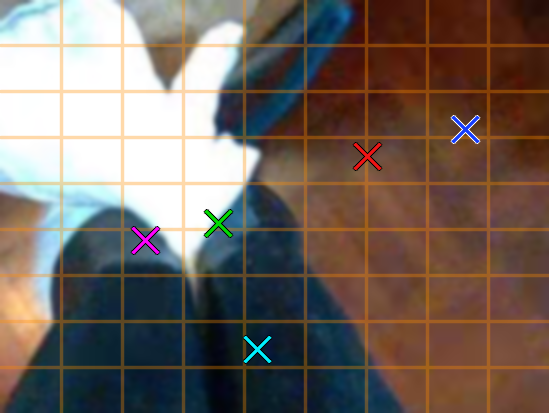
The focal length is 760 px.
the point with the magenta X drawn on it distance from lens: 7.5 cm
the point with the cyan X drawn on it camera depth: 6.2 cm
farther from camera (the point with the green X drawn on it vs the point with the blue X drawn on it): the point with the blue X drawn on it
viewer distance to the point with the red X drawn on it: 68.4 cm
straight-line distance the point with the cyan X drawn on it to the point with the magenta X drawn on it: 1.9 cm
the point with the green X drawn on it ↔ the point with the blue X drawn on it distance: 65.1 cm
